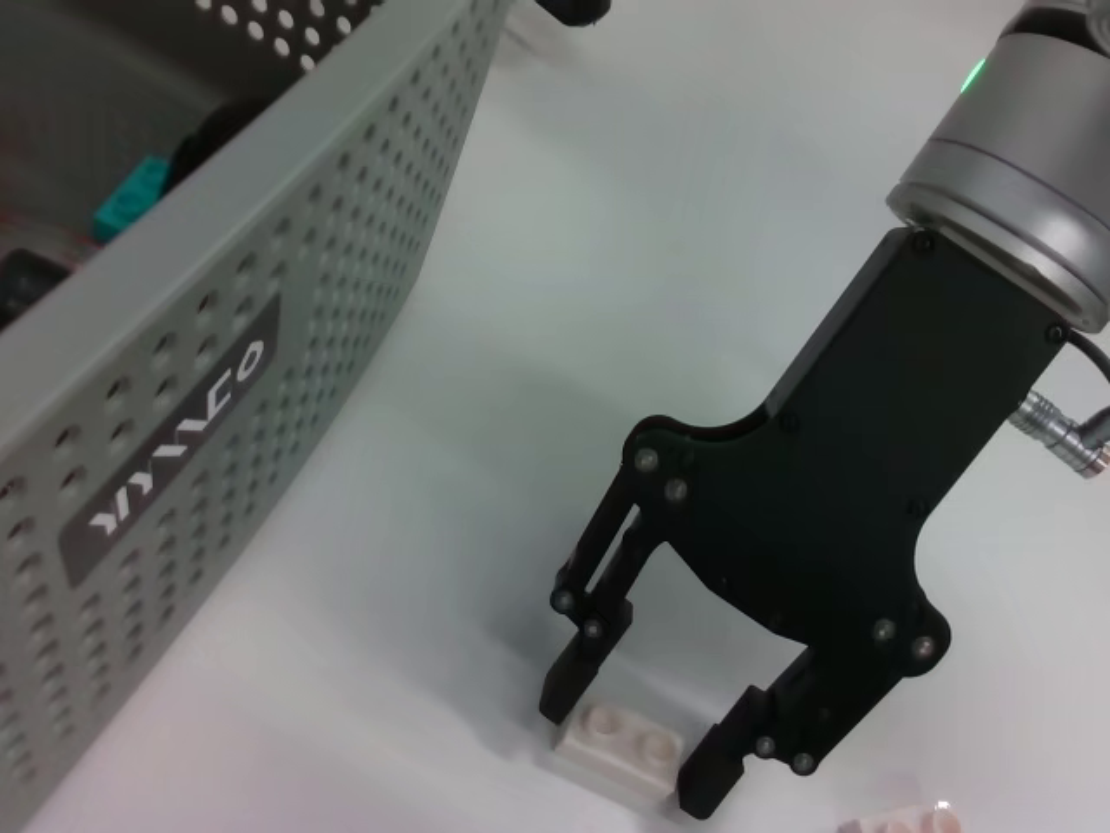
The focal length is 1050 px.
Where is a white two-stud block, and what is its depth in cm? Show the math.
Location: (611, 741)
Edges: (567, 719), (677, 772)
Span in the image = √((677 - 567)² + (772 - 719)²) = 122 px
True span ≈ 3.1 cm
Depth = focal length · true span / span in the image = 1050 · 3.1 / 122 = 26.7 cm
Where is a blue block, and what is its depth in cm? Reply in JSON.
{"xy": [141, 190], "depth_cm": 33.0}
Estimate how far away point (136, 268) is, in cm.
12.8
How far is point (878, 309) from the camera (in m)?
0.20
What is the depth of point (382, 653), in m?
0.28
